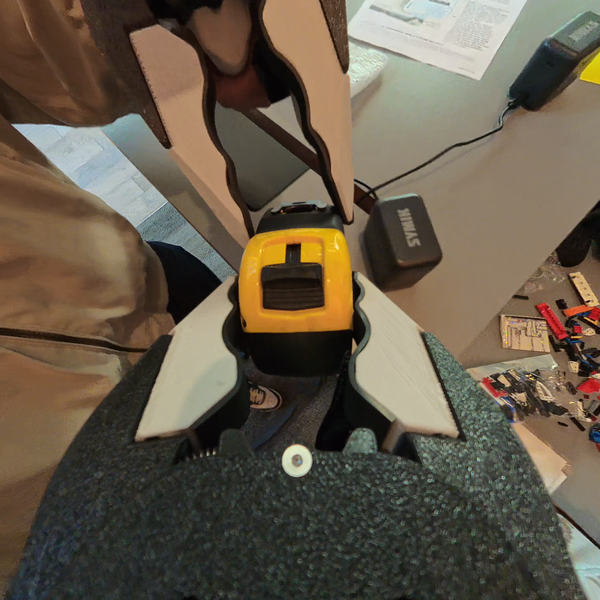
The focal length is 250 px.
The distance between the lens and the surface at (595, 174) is 295 mm.
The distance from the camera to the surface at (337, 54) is 109 mm.
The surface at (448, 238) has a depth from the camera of 285 mm.
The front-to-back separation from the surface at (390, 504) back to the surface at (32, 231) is 190 mm.
